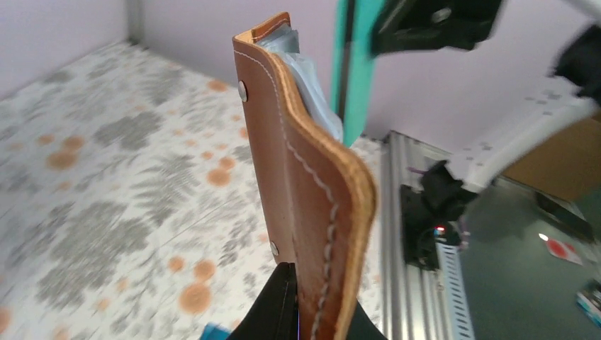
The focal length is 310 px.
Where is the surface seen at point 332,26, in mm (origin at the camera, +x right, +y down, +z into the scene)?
(69, -327, 702)

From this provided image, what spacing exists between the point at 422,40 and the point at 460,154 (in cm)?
38.0

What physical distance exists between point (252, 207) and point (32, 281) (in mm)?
296

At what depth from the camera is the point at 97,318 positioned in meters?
0.350

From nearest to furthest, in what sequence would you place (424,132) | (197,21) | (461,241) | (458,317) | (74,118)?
(458,317) < (74,118) < (461,241) < (197,21) < (424,132)

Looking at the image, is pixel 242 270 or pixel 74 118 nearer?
pixel 242 270

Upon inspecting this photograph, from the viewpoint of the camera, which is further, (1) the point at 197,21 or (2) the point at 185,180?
(1) the point at 197,21

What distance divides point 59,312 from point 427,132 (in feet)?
2.738

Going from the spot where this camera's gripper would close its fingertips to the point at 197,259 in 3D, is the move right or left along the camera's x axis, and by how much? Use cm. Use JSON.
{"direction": "left", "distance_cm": 15.0}

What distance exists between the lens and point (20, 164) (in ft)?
1.466

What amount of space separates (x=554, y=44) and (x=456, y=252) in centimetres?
49.0

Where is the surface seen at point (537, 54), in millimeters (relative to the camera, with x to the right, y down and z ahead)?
(517, -250, 665)

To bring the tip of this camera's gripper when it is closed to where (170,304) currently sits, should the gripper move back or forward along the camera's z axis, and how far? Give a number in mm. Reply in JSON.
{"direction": "forward", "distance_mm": 289}

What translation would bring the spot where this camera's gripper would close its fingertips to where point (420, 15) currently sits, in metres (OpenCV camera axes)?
(0.068, -0.124, 0.083)

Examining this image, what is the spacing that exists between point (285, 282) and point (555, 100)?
49.2 cm

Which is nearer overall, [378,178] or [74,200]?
[74,200]

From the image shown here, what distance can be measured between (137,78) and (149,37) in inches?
7.58

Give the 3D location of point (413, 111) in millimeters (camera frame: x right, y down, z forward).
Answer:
(293, -151, 802)

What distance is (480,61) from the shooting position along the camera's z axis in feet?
2.279

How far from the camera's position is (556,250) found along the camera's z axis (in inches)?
28.00

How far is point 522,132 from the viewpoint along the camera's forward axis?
432mm

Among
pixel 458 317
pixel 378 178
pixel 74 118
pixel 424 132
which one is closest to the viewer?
pixel 458 317

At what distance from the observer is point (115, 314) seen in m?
0.359

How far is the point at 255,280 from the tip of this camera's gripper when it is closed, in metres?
0.374

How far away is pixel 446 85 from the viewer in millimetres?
745

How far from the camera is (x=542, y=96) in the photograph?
1.379 ft

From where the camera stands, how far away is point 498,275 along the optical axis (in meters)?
0.596
